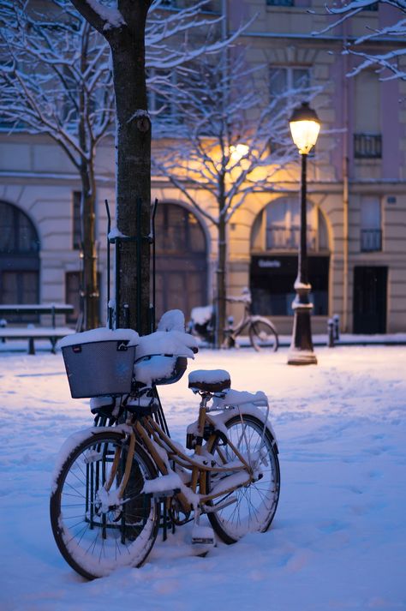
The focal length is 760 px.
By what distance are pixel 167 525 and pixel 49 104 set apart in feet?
38.2

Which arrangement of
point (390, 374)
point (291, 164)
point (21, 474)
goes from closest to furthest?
point (21, 474) < point (390, 374) < point (291, 164)

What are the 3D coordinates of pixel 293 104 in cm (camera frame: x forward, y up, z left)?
(2286, 605, -271)

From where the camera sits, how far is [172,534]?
4238 millimetres

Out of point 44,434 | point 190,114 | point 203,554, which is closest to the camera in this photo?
point 203,554

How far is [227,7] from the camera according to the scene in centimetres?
2481

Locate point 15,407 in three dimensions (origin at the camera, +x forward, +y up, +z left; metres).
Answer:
(9.08, -1.22, 2.23)

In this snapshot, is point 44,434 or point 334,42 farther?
point 334,42

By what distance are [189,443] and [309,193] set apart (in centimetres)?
2179

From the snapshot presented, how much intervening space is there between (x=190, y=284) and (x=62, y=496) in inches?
831

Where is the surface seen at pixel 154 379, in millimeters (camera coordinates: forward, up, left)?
(3832, -371, 244)

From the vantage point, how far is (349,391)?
10.5m

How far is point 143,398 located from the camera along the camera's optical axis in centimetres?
384

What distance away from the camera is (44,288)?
2347 cm

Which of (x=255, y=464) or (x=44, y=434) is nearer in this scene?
(x=255, y=464)

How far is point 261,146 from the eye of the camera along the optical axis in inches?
958

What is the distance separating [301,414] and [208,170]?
13505mm

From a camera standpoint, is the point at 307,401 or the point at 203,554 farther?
the point at 307,401

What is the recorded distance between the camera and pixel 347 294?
25.3 m

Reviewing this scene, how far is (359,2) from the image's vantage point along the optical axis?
883 centimetres

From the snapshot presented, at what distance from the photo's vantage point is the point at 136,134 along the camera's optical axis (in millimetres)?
4609

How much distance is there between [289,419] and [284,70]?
19558mm

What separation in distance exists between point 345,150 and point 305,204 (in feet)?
40.7
